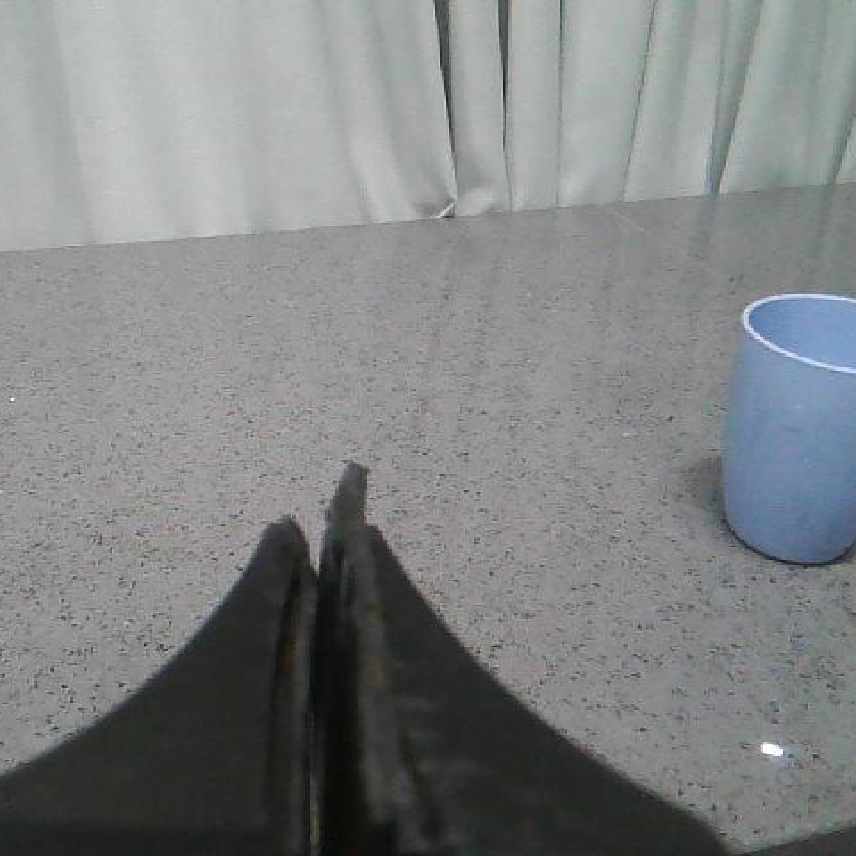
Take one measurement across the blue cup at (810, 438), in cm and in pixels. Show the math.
Actual size ≈ 12.2 cm
Edges: (810, 295), (810, 564)
Size in the image = 564 - 295 = 269 px
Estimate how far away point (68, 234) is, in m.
0.790
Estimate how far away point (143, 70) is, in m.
0.744
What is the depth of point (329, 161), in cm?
80.8
